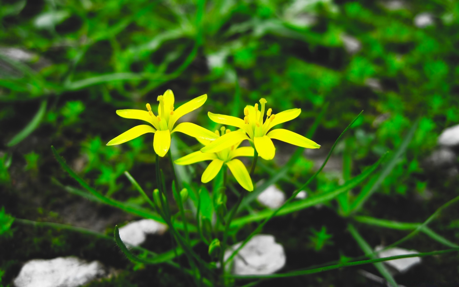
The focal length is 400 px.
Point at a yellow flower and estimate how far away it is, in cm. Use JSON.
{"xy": [258, 130], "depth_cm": 8.4}
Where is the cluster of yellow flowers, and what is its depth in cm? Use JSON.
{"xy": [213, 139], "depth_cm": 8.3}
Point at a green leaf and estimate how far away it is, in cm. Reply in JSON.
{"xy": [384, 172], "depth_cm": 11.7}
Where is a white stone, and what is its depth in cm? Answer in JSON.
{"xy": [257, 256], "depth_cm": 11.0}
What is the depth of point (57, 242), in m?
0.110
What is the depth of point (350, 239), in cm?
11.9
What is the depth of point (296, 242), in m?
0.118
